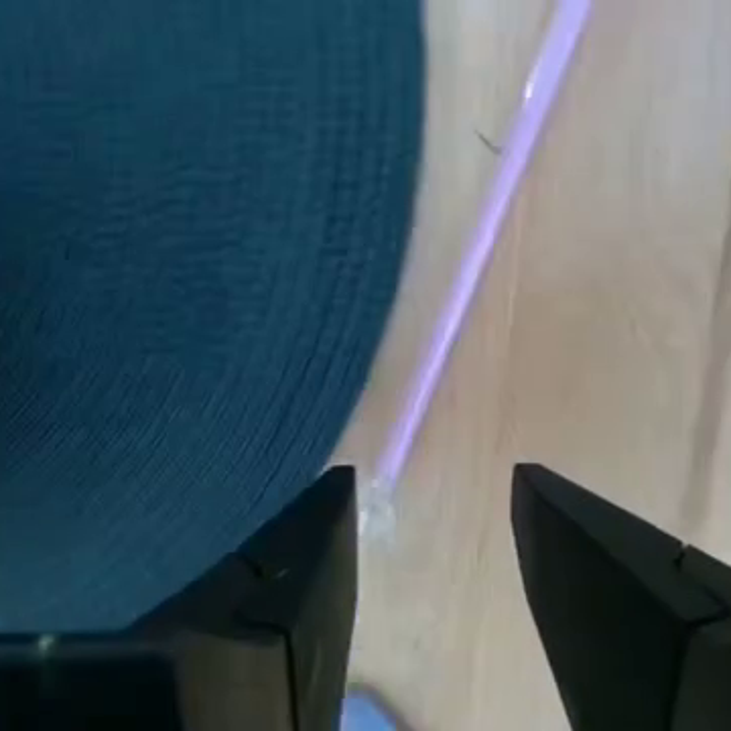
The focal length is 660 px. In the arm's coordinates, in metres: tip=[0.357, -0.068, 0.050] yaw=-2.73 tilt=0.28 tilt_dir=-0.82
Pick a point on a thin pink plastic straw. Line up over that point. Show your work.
Thin pink plastic straw: at (447, 331)
Where the gripper would land: (432, 429)
Offset right in the image ≈ 0.004 m
Offset up in the image ≈ 0.024 m
Image right, in the arm's axes = (cos(yaw), sin(yaw)) = (cos(-2.73), sin(-2.73)) = (-0.916, -0.400)
Image up, in the arm's axes = (-sin(yaw), cos(yaw)) = (0.400, -0.916)
Move = offset right * image right + offset up * image up = 0.004 * (-0.916, -0.400) + 0.024 * (0.400, -0.916) = (0.006, -0.024) m
New position = tip + move = (0.357, -0.068) + (0.006, -0.024) = (0.363, -0.092) m
Length of the move = sqrt(0.006^2 + (-0.024)^2) = 0.025 m
Lined up to begin with (within 0.02 m)? 0.025 >= 0.02, so no
